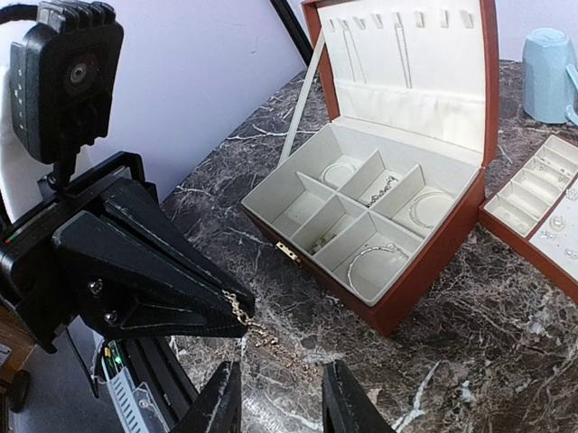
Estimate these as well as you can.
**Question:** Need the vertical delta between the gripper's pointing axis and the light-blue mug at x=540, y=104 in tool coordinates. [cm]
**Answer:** up by 9.7 centimeters

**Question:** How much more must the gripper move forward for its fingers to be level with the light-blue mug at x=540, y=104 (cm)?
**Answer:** about 25.7 centimeters

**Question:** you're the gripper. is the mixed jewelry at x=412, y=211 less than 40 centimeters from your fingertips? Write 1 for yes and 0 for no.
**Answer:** 1

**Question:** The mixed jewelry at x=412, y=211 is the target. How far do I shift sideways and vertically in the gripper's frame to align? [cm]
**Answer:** right by 14.3 centimeters / down by 4.5 centimeters

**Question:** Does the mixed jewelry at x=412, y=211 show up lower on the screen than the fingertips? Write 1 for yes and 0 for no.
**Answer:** 0

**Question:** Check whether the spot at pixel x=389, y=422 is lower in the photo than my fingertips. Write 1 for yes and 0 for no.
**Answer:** 1

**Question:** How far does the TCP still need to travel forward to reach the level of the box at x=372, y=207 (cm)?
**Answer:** about 22.1 centimeters

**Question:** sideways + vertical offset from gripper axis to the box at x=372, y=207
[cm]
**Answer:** right by 9.3 centimeters / down by 3.6 centimeters

